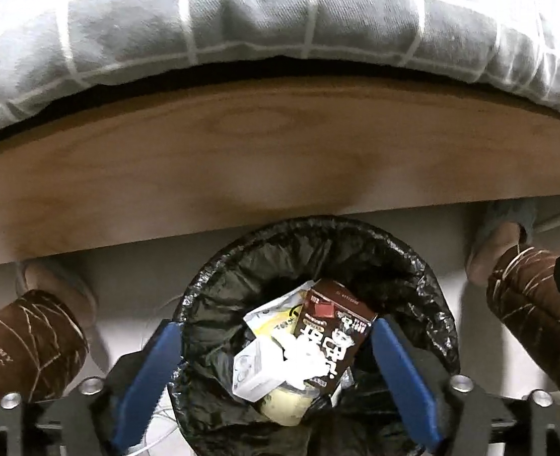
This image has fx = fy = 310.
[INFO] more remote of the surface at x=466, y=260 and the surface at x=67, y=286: surface at x=466, y=260
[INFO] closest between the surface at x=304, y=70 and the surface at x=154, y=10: surface at x=154, y=10
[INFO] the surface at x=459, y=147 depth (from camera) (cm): 22.4
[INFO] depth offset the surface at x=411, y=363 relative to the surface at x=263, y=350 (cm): -31.5
